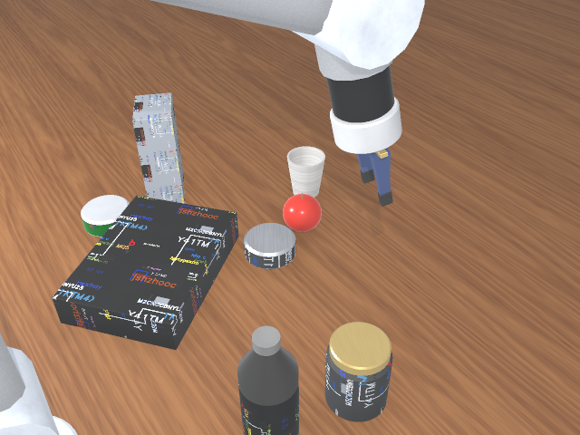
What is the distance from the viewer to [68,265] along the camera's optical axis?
0.997m

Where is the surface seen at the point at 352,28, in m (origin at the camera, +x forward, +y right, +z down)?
(0.573, 0.058, -0.177)

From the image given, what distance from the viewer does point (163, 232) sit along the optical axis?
3.200 ft

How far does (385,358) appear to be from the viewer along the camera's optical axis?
27.89 inches

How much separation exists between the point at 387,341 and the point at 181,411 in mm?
277

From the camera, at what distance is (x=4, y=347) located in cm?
57.5

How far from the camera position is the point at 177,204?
3.394 ft

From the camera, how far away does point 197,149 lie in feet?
4.183

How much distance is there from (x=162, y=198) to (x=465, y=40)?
1.045 m

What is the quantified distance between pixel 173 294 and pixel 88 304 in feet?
0.390

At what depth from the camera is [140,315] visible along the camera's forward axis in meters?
0.833

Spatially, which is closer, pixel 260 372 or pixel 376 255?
pixel 260 372

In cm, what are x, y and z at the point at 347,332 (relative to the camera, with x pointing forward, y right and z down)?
(74.0, 6.9, 13.9)

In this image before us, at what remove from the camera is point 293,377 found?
2.160 ft

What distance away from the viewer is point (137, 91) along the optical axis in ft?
4.898

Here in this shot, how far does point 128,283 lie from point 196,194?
0.305 meters

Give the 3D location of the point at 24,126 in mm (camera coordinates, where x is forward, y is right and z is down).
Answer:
(1366, -601, -206)

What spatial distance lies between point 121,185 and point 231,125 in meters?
0.300

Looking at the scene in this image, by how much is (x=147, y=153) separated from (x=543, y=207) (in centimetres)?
70.8
